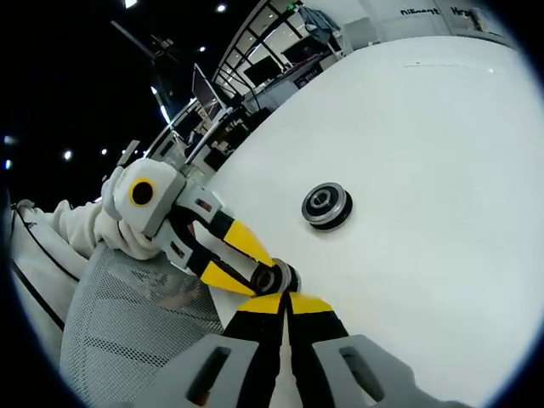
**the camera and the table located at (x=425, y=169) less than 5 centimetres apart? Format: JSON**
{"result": false}

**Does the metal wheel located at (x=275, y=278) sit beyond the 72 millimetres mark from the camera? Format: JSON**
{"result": true}

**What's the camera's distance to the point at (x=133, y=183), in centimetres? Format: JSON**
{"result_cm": 11.8}

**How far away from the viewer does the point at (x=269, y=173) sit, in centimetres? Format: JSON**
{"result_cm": 29.6}

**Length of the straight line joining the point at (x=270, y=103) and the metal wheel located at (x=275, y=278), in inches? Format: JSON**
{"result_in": 96.6}

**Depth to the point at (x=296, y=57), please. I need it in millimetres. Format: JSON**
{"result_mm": 2082}

